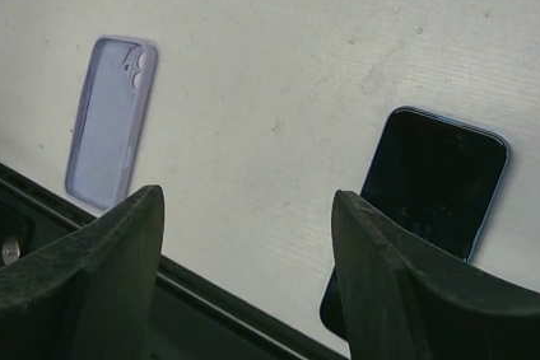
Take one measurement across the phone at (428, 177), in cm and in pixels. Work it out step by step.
Physical size ≈ 6.9 cm
Opposite edges: (373, 157), (492, 202)
Size in the image = √((492 − 373)² + (202 − 157)²) = 127 px
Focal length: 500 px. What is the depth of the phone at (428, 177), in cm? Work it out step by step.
Distance from the camera = focal length × physical size ÷ size in the image = 500 × 6.9 ÷ 127 = 27.2 cm
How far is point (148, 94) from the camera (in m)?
0.422
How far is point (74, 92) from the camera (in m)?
0.478
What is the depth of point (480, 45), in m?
0.280
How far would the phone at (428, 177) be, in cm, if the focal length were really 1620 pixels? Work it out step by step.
Distance from the camera = focal length × physical size ÷ size in the image = 1620 × 6.9 ÷ 127 = 88.0 cm
